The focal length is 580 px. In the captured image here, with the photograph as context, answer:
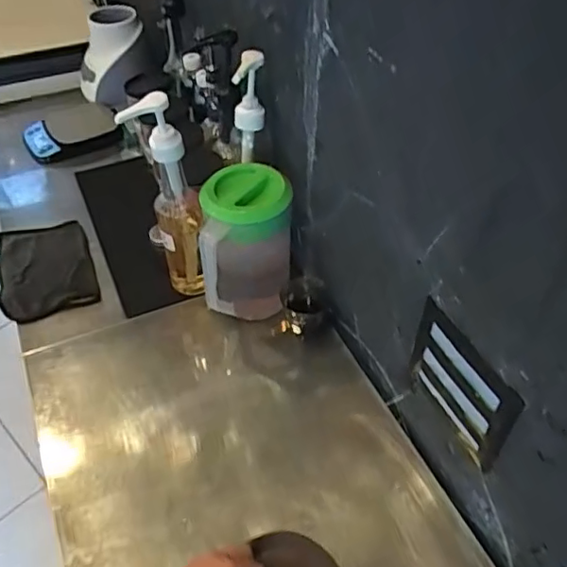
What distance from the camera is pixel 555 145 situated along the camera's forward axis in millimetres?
682

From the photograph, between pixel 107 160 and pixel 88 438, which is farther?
pixel 107 160

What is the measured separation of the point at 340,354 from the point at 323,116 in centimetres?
35.4

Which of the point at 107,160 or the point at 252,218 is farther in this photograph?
the point at 107,160

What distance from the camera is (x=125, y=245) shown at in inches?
55.14

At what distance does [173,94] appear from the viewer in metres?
1.124

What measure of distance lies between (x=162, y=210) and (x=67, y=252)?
274mm

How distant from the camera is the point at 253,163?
84.2 centimetres

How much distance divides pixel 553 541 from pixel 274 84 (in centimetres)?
69.1

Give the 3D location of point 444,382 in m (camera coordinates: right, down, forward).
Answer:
(0.177, 0.109, 0.643)

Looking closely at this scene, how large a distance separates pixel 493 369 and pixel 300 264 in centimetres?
46.3

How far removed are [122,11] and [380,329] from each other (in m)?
0.962

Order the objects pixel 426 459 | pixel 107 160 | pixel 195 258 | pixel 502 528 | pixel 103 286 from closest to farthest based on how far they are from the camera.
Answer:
1. pixel 502 528
2. pixel 426 459
3. pixel 195 258
4. pixel 103 286
5. pixel 107 160

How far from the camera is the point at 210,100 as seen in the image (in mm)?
978

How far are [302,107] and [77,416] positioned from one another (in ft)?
1.772

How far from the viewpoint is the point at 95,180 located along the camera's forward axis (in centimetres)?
124.0

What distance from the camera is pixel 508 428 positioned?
575 millimetres

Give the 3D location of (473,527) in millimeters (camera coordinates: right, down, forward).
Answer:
(227, 292, 697)

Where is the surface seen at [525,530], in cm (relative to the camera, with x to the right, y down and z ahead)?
(25.2, 25.7, 60.7)

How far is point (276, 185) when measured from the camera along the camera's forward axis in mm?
808

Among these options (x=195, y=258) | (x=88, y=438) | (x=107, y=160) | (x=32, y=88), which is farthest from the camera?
(x=32, y=88)

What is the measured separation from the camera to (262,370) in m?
0.904

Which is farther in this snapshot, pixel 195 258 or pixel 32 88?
pixel 32 88
